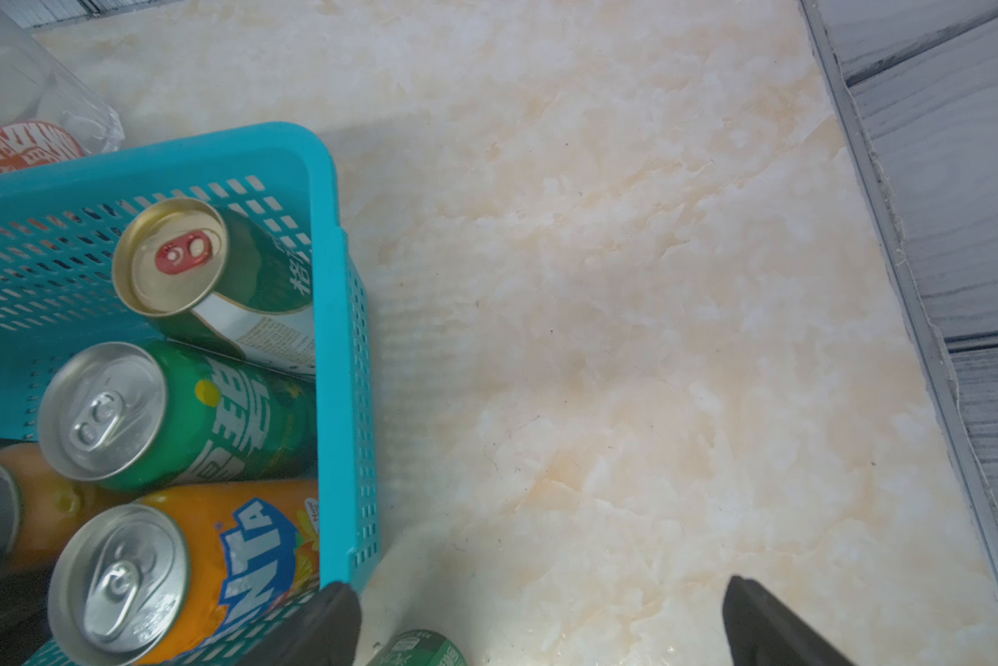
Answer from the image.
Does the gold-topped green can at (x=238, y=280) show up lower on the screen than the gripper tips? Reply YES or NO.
NO.
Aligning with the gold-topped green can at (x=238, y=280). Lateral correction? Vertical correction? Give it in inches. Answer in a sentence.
To point right at the gold-topped green can at (x=238, y=280), I need to shift 5.5 in to the left and 1.6 in up.
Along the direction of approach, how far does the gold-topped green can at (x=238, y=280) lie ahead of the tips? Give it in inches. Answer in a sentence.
Depth-wise, along the approach, the gold-topped green can at (x=238, y=280) lies in front of the fingers by 4.3 in.
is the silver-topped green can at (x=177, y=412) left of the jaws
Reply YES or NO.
YES
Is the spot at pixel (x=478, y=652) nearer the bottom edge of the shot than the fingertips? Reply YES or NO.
YES.
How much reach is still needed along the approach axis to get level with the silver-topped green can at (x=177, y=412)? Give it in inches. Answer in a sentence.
The remaining forward travel before the fingers are even with the silver-topped green can at (x=177, y=412) is 2.9 in.
